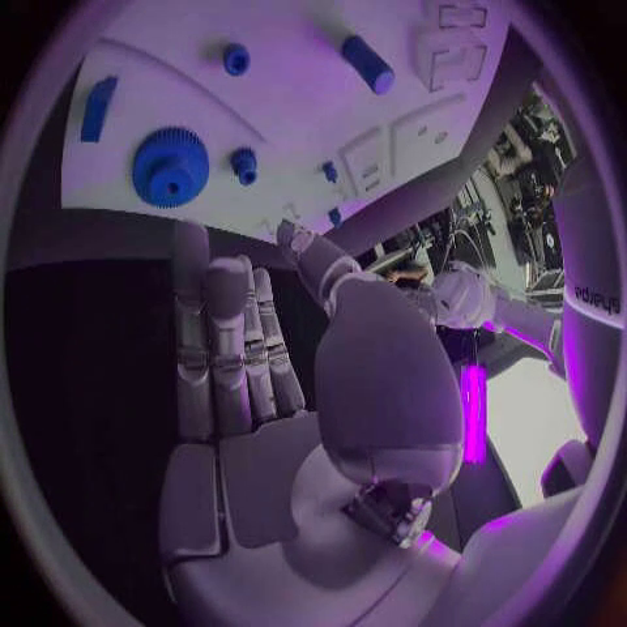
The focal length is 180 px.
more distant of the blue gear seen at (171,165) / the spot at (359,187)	the spot at (359,187)
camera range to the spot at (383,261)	155 cm
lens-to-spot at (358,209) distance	31 cm
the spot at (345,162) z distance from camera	18 cm
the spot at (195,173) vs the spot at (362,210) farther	the spot at (362,210)
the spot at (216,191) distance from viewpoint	14 cm
